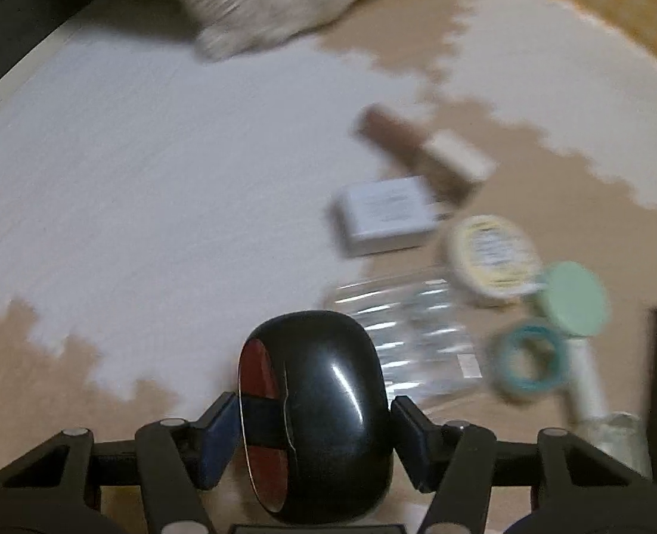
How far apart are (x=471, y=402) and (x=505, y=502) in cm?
5.7

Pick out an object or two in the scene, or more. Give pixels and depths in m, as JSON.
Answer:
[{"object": "black mouse", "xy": [318, 414], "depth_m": 0.131}, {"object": "foam mat", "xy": [151, 199], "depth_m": 0.243}]

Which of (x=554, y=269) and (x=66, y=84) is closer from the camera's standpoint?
(x=554, y=269)

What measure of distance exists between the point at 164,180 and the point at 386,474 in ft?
0.670

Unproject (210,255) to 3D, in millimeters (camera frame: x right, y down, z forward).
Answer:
(-63, -7, 233)

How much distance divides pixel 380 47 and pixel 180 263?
0.782 ft

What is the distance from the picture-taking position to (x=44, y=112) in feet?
0.872

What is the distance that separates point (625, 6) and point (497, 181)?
1.261 ft

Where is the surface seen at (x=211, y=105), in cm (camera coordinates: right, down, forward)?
(-7.8, -11.0, 28.0)

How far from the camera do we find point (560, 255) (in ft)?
0.869

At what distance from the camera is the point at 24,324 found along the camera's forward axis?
0.202 meters

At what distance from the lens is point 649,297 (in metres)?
0.262

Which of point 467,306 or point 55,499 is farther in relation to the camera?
point 467,306

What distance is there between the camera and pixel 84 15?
32.1 cm

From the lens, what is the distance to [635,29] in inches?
16.06

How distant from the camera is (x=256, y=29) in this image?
29.1cm

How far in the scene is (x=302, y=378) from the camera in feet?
0.445

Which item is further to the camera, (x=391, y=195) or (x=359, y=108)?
(x=359, y=108)
